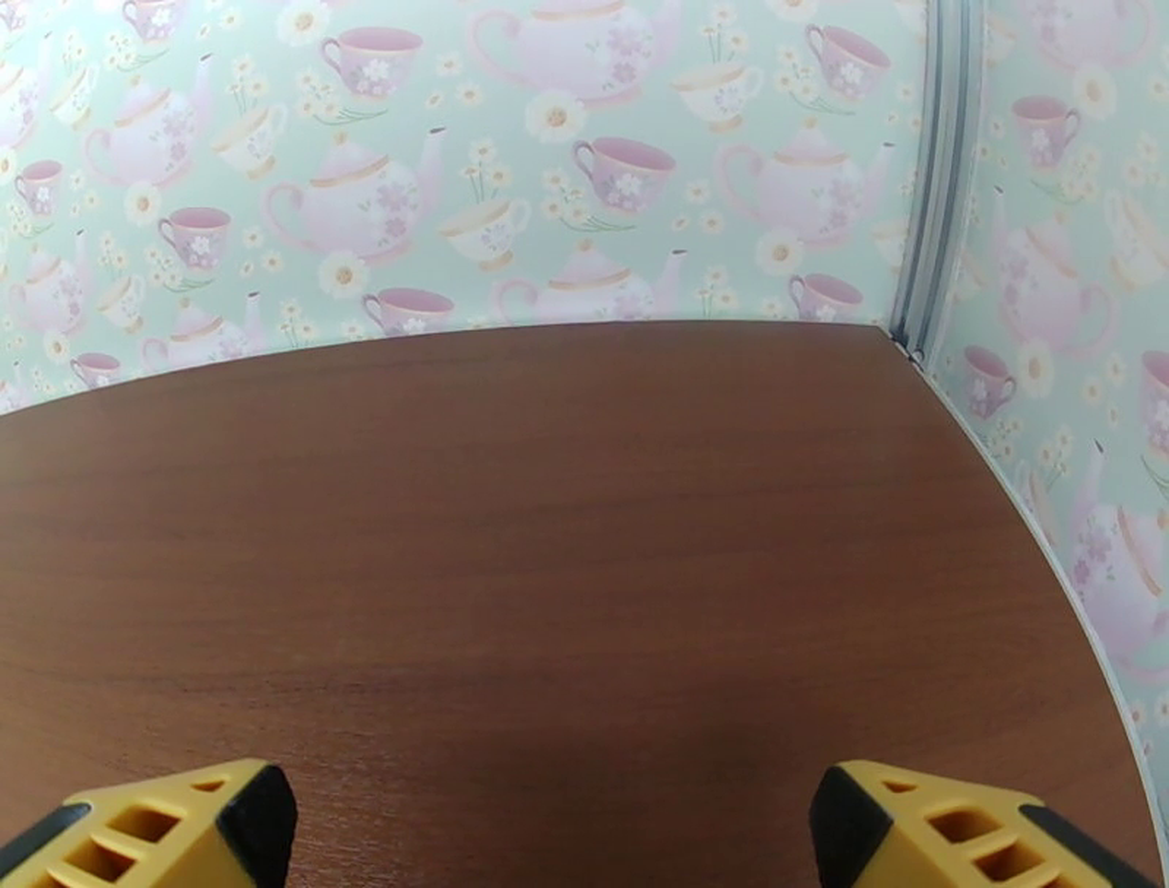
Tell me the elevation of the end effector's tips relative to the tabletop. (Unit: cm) 9.6 cm.
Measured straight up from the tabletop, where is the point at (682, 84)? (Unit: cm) 16.2 cm.
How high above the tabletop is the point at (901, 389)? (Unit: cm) 0.0 cm.
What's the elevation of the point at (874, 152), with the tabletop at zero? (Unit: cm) 12.6 cm.
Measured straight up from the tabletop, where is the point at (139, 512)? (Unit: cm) 0.0 cm.
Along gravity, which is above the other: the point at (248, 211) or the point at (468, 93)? The point at (468, 93).
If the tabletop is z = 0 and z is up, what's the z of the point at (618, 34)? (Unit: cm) 19.8 cm.
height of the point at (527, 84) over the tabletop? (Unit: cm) 16.2 cm.
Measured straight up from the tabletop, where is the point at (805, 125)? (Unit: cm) 13.9 cm.
